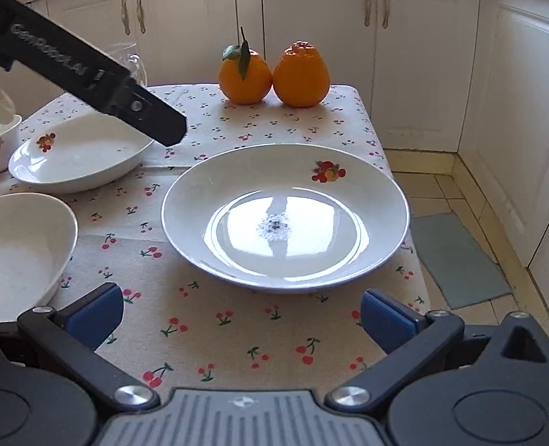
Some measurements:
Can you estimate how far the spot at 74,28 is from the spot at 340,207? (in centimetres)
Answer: 133.2
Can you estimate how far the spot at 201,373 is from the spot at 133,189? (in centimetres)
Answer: 20.9
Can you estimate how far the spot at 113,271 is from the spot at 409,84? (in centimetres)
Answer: 121.6
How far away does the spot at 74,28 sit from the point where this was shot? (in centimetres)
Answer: 109.4
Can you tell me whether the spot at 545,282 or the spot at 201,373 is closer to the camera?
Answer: spot at 201,373
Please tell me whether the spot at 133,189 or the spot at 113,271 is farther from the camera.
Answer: spot at 133,189
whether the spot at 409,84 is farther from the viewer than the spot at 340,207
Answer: yes
